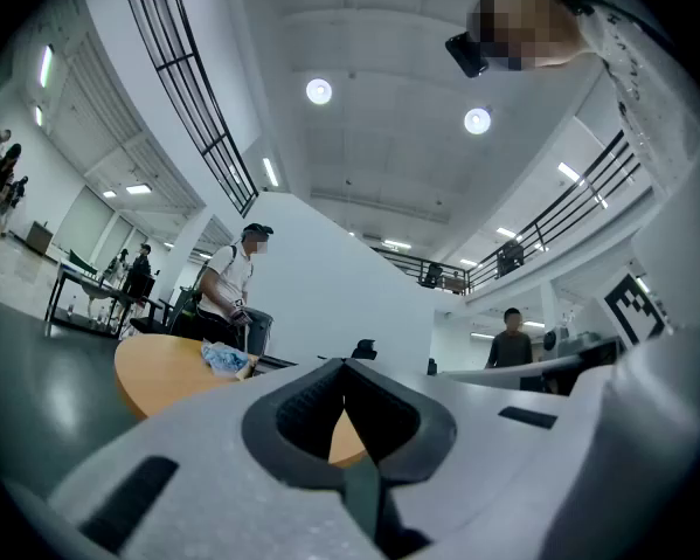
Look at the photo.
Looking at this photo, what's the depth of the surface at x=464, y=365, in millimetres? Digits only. 5086
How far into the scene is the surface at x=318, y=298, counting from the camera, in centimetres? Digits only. 270.8
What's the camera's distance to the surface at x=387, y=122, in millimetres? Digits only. 3401
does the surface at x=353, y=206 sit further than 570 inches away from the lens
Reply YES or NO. NO
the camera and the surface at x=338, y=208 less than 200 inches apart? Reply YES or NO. NO
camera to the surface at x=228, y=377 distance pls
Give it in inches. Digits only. 19.6
